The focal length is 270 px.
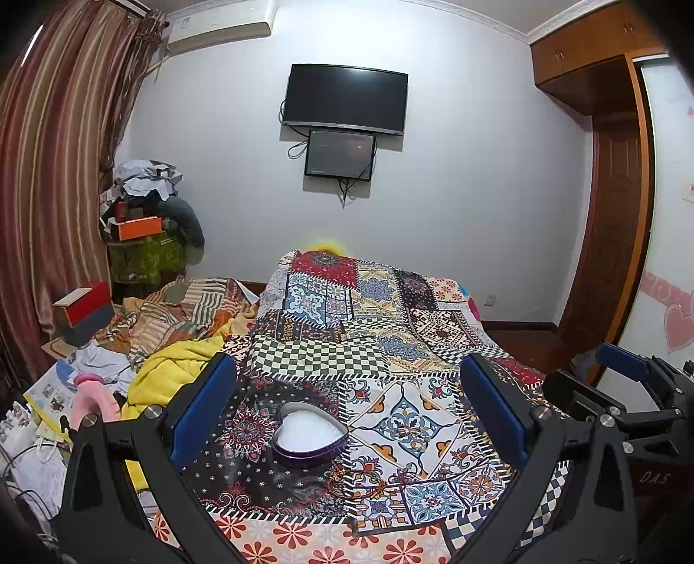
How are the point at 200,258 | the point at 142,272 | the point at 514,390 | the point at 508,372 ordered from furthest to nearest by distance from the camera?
the point at 200,258
the point at 142,272
the point at 508,372
the point at 514,390

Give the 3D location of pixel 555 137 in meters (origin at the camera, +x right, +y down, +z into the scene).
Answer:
(1.659, -1.137, 1.419)

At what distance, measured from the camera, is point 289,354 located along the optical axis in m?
0.48

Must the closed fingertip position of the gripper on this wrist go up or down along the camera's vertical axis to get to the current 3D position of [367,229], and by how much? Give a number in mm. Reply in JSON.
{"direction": "up", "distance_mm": 354}

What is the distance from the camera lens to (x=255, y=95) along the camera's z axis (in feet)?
4.43

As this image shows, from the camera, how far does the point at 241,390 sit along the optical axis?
15.04 inches

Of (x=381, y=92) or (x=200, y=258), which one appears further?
(x=200, y=258)

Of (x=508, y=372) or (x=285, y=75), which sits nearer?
(x=508, y=372)

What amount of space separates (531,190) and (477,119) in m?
0.66

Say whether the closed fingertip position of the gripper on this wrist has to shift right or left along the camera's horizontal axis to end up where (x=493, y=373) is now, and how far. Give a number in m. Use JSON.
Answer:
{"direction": "right", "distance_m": 0.056}

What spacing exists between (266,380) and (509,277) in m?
1.97

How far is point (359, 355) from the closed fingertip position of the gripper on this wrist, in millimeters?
380

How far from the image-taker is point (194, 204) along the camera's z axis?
1.56 metres

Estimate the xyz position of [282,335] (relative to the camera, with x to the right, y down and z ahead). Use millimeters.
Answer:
(-166, 139, 647)

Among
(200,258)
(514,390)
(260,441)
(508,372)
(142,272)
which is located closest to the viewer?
(514,390)

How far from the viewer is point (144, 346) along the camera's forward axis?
611 millimetres

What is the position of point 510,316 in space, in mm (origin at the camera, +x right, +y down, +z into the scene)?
(1349, 302, 1917)

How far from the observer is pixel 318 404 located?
1.272ft

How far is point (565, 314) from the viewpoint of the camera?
1753 mm

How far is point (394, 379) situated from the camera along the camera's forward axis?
442 mm

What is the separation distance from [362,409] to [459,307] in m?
0.67

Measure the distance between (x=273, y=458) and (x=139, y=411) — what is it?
0.32 meters

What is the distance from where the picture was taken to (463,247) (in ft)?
5.62

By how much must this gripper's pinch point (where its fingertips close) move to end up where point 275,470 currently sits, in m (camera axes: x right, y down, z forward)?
(-0.087, 0.195, 0.123)

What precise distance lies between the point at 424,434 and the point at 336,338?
350 mm

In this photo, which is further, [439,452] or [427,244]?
[427,244]

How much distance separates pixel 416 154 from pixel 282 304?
129.9cm
